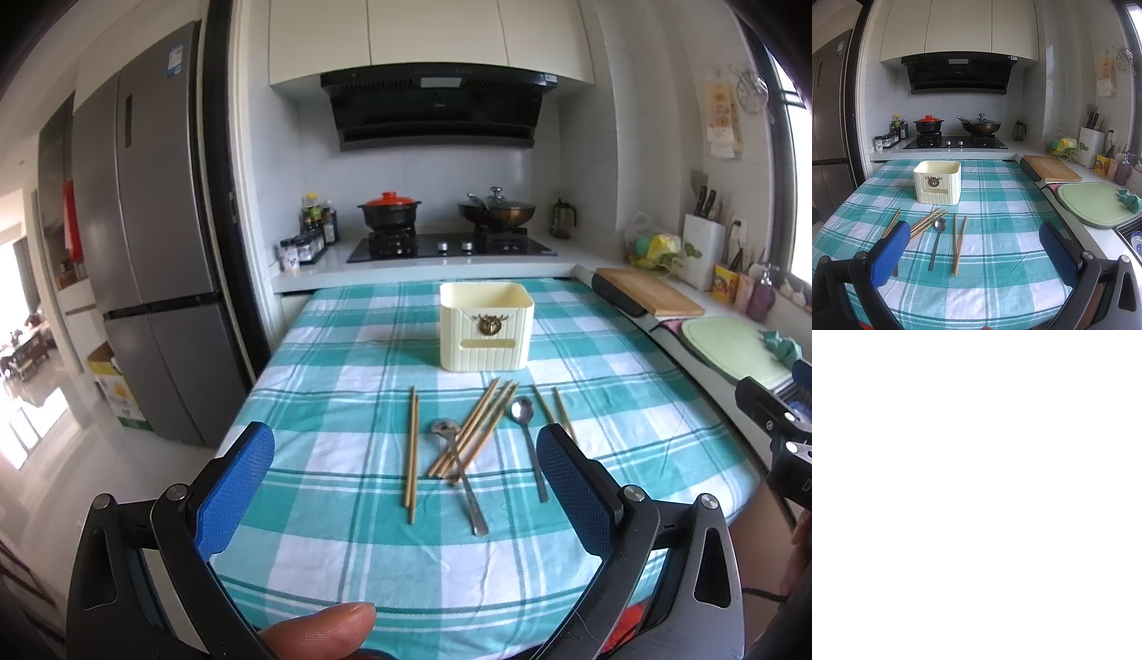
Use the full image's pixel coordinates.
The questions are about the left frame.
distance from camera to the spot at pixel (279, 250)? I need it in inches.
Its depth is about 41.0 inches.
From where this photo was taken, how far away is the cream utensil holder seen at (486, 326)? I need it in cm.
49.9 centimetres.
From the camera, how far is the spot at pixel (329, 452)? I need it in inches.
Maybe 15.9 inches.
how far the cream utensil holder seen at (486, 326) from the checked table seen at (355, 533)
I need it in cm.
Roughly 36.4 centimetres in a straight line.
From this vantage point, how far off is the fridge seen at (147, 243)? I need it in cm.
82.2 centimetres.
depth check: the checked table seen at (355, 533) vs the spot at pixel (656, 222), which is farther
The spot at pixel (656, 222).
